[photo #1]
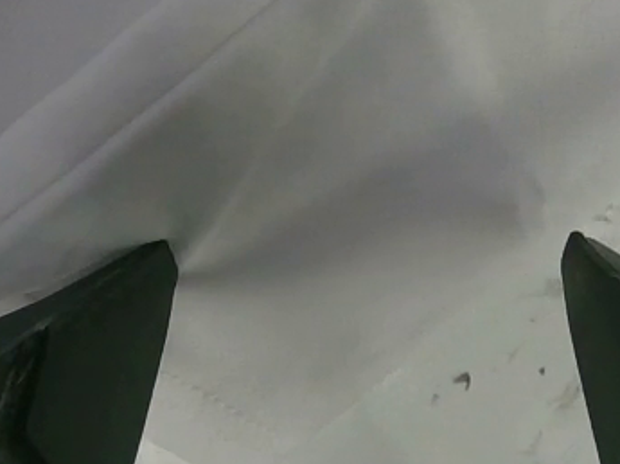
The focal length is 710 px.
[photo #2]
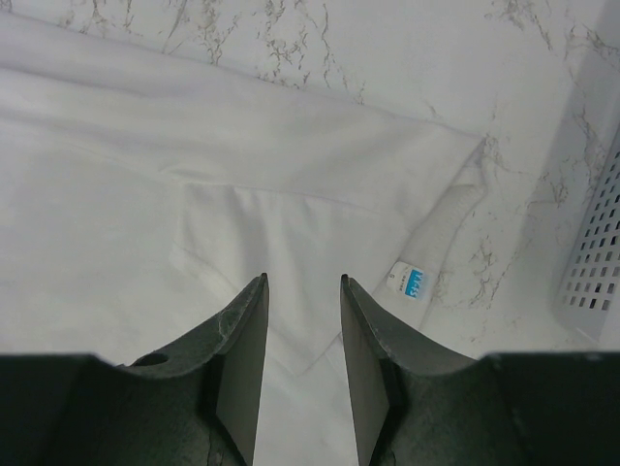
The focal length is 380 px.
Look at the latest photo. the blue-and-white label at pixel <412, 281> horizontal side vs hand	Right.
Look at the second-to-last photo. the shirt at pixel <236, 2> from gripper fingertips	5.9 centimetres.
